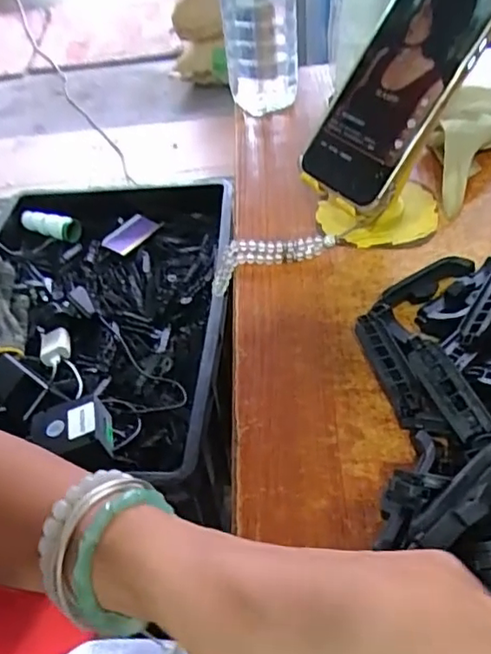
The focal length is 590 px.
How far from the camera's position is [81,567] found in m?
0.22

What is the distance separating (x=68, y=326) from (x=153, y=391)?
187 mm

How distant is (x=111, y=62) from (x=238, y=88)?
1.96 meters

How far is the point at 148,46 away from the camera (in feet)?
7.73

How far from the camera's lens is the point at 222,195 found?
1018 mm

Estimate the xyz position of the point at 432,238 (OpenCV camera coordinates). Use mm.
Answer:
(138, -66, 433)

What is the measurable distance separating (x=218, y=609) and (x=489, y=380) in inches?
7.89

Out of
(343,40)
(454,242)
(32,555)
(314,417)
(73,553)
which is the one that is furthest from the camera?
(343,40)

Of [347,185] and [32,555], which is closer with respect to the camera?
[32,555]

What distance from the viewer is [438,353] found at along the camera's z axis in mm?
305

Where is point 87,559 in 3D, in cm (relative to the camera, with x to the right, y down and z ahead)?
(-6.0, 8.9, 22.3)

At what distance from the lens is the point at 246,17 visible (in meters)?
0.52

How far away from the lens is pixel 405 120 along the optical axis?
386mm

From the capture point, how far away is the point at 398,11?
399 millimetres

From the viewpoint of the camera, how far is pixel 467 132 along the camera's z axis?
0.47 m

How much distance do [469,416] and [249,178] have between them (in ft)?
1.10

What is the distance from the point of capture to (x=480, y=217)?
1.455 feet

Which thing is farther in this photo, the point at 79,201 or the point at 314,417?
the point at 79,201

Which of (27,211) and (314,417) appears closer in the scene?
(314,417)

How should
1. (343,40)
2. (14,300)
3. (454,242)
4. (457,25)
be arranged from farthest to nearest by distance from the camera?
1. (14,300)
2. (343,40)
3. (454,242)
4. (457,25)

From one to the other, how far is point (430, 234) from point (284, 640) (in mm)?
340

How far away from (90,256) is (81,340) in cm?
20.9

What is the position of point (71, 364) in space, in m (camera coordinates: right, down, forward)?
(-0.250, 0.054, 0.840)
